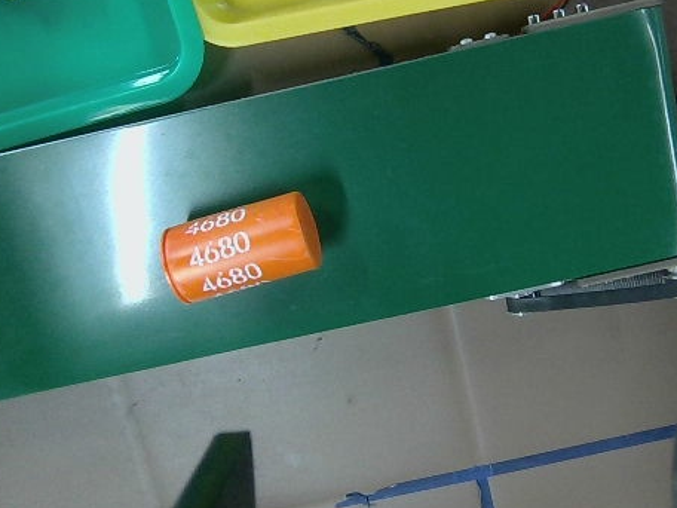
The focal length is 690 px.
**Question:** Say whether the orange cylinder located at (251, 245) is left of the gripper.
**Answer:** Yes.

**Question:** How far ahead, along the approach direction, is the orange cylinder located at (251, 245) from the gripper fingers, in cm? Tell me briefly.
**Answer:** The orange cylinder located at (251, 245): 23.0 cm.

